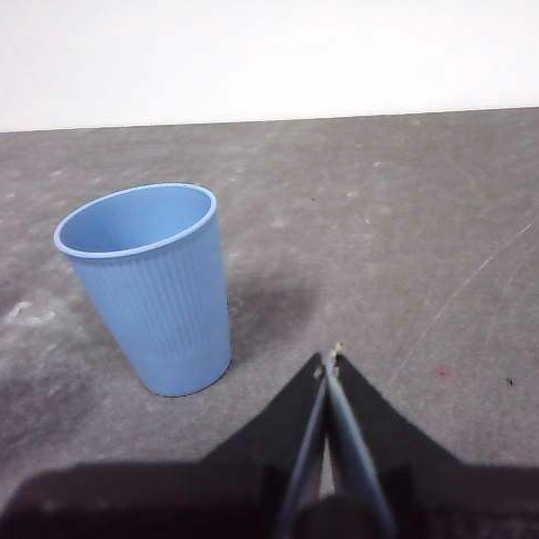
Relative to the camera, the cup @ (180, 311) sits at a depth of 10 inches.
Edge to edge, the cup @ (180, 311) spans 3 inches.
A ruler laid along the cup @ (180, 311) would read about 5 inches.
